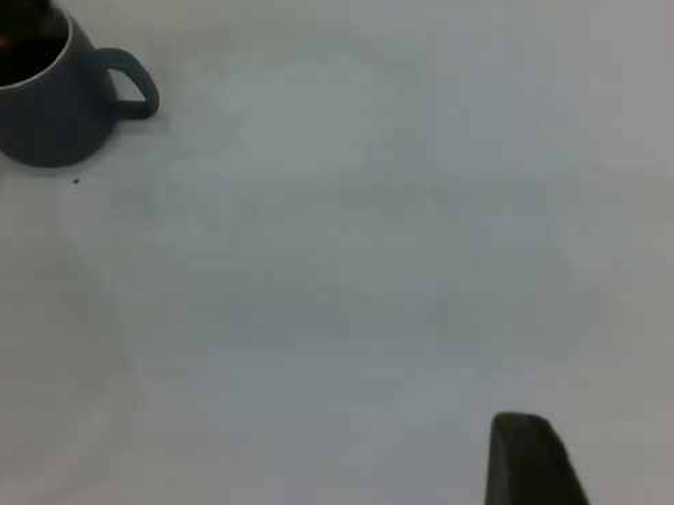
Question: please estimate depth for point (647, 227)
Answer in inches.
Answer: 21.7 inches

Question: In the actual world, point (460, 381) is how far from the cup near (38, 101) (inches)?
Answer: 12.7 inches

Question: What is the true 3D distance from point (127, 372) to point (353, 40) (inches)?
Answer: 12.1 inches

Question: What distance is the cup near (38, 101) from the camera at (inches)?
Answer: 21.1 inches

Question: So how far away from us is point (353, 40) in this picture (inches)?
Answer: 25.3 inches

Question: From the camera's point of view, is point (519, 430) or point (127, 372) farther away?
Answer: point (127, 372)

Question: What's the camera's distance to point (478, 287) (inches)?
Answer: 21.0 inches

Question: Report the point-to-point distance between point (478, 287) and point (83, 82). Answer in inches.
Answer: 11.7 inches

